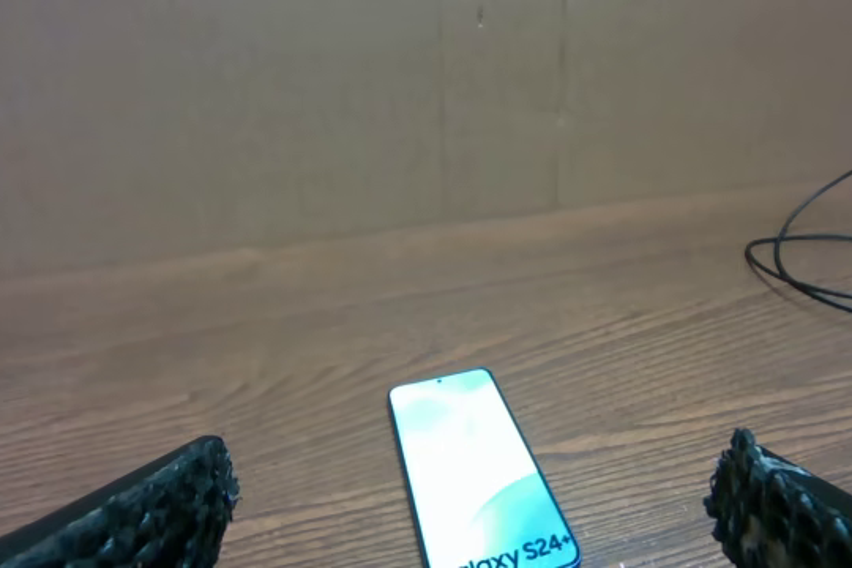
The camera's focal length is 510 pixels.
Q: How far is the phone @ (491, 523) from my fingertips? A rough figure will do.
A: ~19 cm
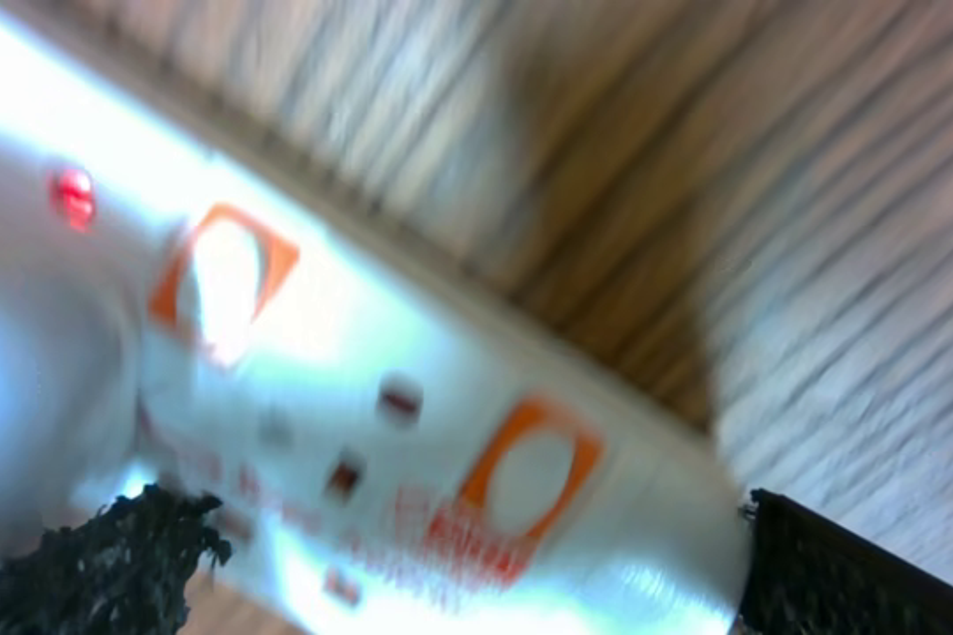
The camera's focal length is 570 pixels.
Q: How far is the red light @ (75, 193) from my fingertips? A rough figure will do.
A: ~8 cm
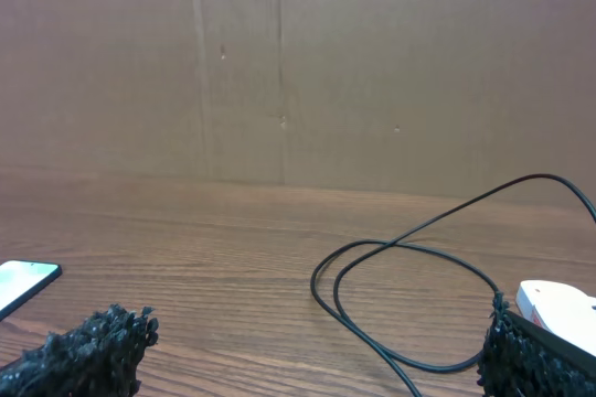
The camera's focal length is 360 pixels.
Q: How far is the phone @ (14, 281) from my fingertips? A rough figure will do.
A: ~45 cm
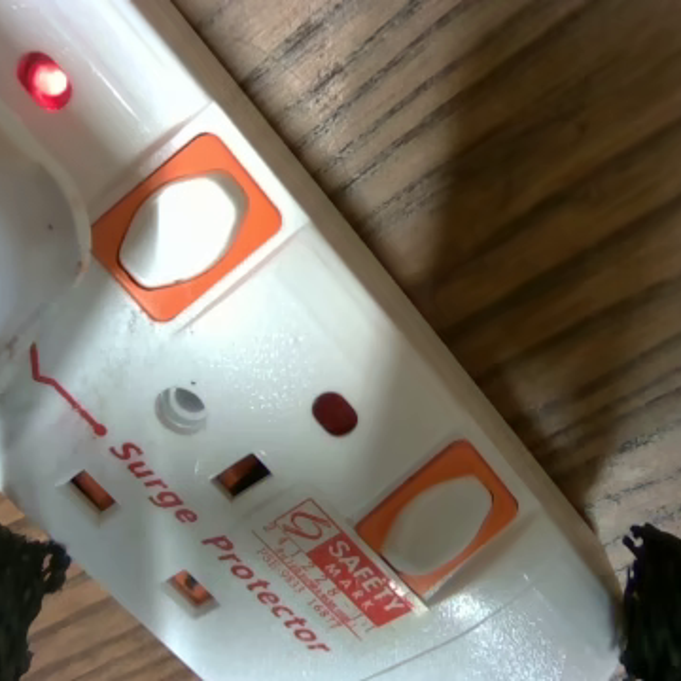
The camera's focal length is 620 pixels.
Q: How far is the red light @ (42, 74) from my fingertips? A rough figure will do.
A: ~8 cm
